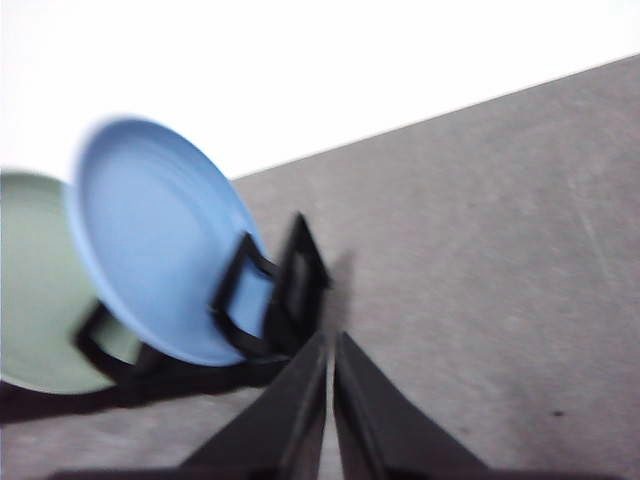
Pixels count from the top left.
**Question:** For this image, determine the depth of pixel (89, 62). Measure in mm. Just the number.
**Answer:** 684

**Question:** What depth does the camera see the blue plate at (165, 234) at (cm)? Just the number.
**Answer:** 35.2

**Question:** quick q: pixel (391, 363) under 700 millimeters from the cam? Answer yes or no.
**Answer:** Yes

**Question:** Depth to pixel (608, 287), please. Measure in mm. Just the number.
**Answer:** 311

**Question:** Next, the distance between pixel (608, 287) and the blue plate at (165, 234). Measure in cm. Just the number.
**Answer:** 32.3

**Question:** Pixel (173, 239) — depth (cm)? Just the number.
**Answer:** 36.0

